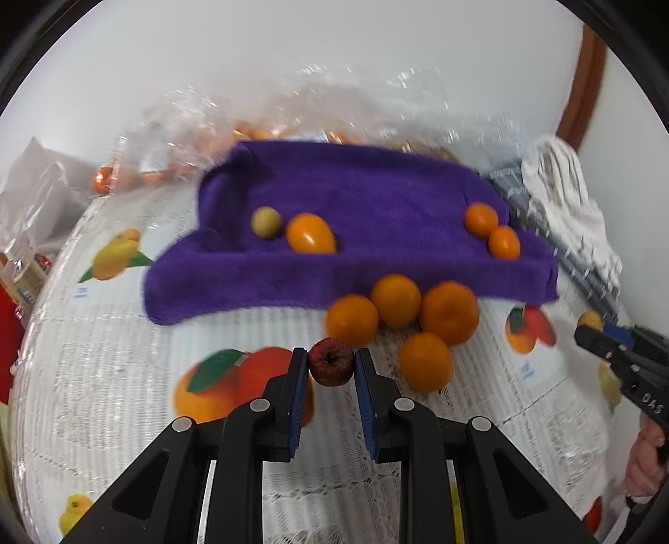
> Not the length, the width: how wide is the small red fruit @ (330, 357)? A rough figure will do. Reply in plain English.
Probably around 20mm.
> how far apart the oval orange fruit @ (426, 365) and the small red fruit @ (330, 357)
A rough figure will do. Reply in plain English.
roughly 57mm
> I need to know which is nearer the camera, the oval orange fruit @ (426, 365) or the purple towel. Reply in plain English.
The oval orange fruit, I think.
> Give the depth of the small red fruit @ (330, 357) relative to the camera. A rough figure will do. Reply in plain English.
111mm, roughly.
